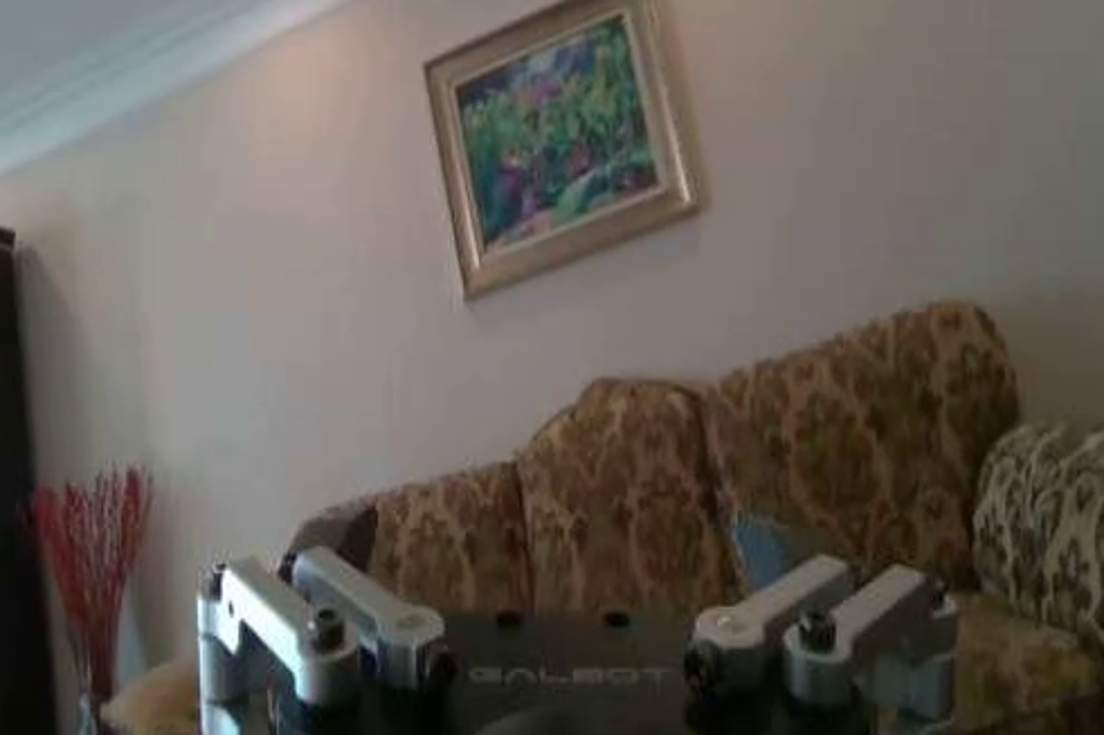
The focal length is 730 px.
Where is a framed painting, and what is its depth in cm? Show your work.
Position in the image: (563, 131)
Opposite edges: (443, 175), (670, 90)
Size in pixels = √((670 − 443)² + (175 − 90)²) = 242 px
Actual size ≈ 77.8 cm
Depth = focal length × actual size ÷ size in pixels = 730 × 77.8 ÷ 242 = 234.7 cm
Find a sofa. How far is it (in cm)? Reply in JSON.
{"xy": [727, 479], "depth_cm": 189.6}
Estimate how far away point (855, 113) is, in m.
2.219
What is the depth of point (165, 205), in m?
2.786
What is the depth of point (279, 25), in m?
2.750
